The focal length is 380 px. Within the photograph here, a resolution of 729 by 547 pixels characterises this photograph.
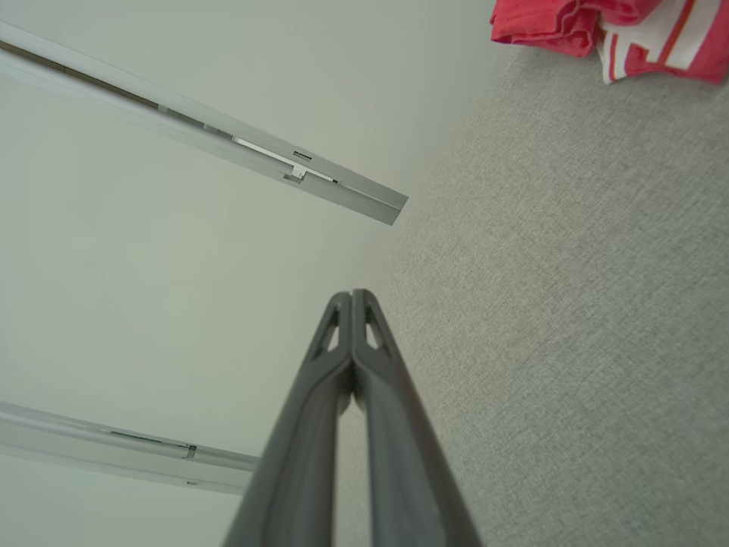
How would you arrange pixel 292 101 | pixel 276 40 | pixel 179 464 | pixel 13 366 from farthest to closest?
pixel 179 464 > pixel 13 366 > pixel 292 101 > pixel 276 40

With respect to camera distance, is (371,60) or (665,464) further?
(371,60)

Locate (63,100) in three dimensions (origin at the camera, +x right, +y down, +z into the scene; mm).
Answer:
(-546, -315, 626)

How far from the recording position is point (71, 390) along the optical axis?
1.046 m

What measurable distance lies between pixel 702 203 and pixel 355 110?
60.2cm

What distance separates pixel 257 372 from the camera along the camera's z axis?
1051mm

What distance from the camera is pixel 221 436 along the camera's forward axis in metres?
1.205

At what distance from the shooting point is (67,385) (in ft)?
3.383

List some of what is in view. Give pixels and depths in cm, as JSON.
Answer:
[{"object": "garment", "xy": [627, 34], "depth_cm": 17.6}]

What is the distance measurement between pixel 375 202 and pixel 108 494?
126.8 centimetres

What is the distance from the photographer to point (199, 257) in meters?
0.828

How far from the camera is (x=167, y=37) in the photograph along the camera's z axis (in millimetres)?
582

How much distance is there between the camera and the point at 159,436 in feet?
3.886

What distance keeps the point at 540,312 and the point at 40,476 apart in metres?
1.586

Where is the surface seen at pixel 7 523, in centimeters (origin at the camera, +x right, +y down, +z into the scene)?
(-120.7, 84.9, 112.8)

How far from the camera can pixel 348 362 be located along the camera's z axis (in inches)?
3.13

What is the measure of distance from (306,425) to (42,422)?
1530mm

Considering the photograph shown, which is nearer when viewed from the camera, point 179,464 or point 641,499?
point 641,499
